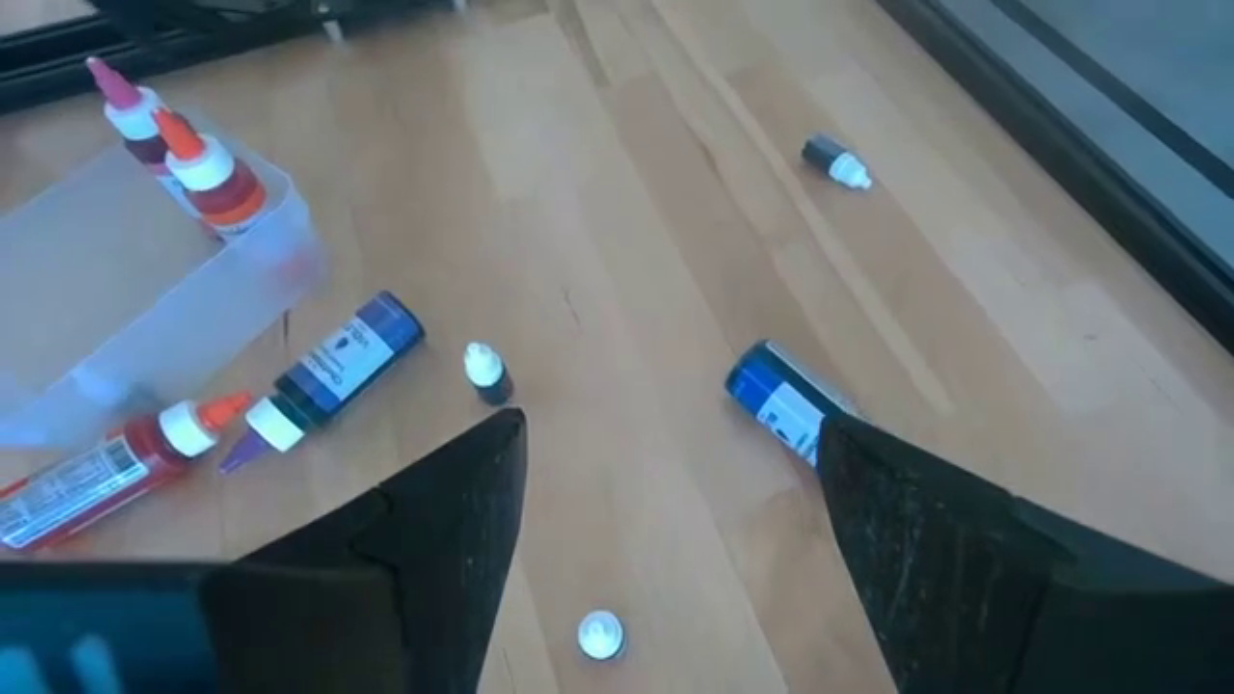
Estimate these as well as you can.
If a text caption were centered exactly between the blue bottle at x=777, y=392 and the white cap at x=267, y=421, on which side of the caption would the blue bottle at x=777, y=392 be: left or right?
right
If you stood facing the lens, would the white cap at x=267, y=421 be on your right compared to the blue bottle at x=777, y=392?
yes
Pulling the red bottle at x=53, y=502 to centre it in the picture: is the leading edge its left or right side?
right
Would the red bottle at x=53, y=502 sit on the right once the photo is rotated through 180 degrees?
yes
